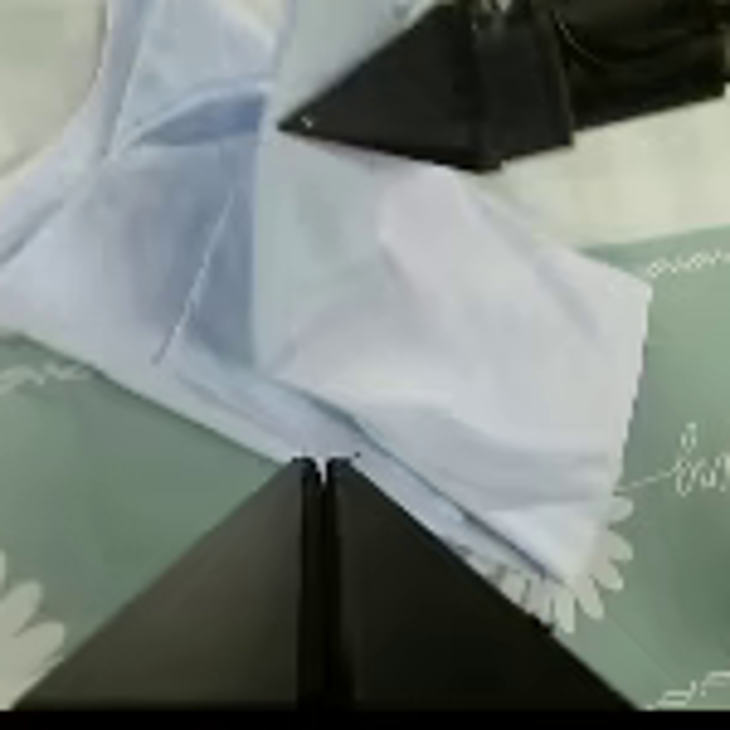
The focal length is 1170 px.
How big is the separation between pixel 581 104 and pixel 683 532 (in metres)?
0.31

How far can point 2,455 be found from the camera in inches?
17.86

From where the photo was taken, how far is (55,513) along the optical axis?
46.0 centimetres

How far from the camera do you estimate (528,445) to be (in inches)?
23.17

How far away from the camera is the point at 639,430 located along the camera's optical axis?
2.064ft

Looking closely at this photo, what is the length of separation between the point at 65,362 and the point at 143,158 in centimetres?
10.0

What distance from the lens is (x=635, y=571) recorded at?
609 mm

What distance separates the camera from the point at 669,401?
0.65 metres

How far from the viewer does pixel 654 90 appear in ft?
1.30

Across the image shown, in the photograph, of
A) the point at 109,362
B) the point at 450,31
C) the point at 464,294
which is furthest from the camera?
the point at 464,294

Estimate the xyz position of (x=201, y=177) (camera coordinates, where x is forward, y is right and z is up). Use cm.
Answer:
(52.2, -7.3, 8.4)

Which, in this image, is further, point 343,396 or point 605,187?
point 605,187

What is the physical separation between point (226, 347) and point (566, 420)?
7.55 inches

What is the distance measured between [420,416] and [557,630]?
0.13 metres

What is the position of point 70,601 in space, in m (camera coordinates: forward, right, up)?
(0.457, -0.115, -0.092)

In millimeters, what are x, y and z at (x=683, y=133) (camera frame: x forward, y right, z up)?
(692, 189, 137)

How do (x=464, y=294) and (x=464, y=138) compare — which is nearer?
(x=464, y=138)

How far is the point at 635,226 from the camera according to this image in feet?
2.15

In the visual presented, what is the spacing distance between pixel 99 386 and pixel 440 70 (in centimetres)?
19.3

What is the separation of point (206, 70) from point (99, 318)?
13.2 cm

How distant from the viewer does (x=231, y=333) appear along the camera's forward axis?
0.52m

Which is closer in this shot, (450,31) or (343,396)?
(450,31)

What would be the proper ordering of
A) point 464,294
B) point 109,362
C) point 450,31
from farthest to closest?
point 464,294 > point 109,362 > point 450,31
